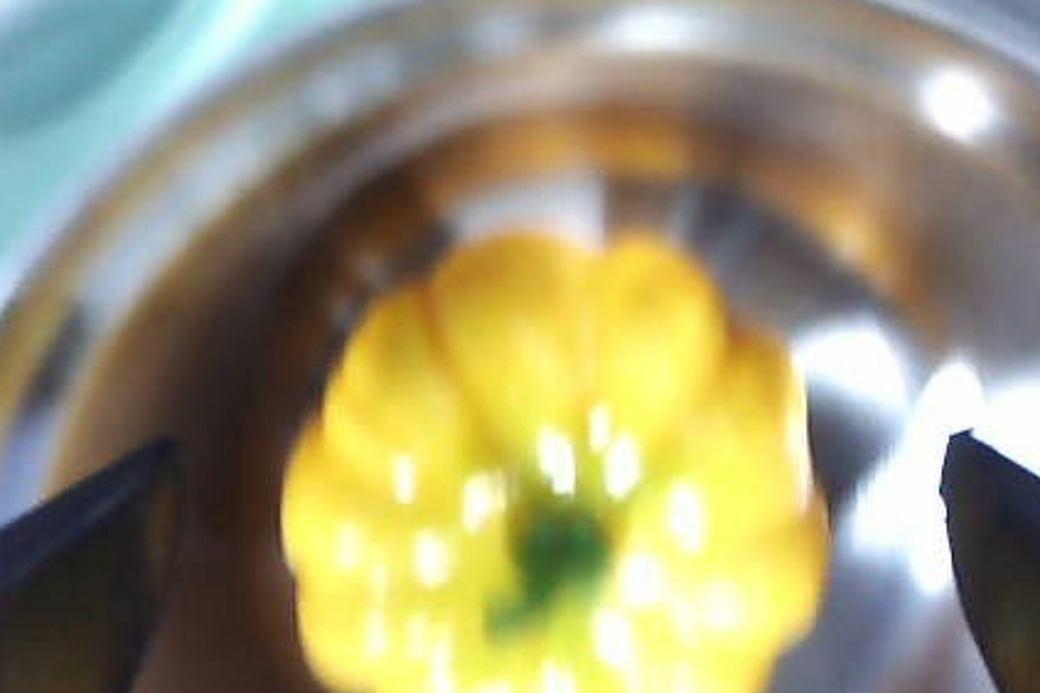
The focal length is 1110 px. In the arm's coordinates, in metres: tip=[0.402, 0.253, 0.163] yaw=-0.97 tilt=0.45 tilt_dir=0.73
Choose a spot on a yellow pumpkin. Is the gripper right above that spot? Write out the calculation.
Yellow pumpkin: at (556, 505)
Where the gripper would land: (576, 446)
Error right in the image ≈ -0.002 m
Error up in the image ≈ -0.007 m
Image right, in the arm's axes = (cos(yaw), sin(yaw)) = (cos(-0.97), sin(-0.97)) = (0.565, -0.825)
Image up, in the arm's axes = (-sin(yaw), cos(yaw)) = (0.825, 0.565)
Move = error right × image right + error up × image up = -0.002 × (0.565, -0.825) + (-0.007) × (0.825, 0.565) = (-0.007, -0.002) m
Target = tip + move = (0.402, 0.253) + (-0.007, -0.002) = (0.395, 0.251) m
Length of the move = √((-0.007)² + (-0.002)²) = 0.007 m
Lined up (within 0.02 m)? 0.007 < 0.02, so yes
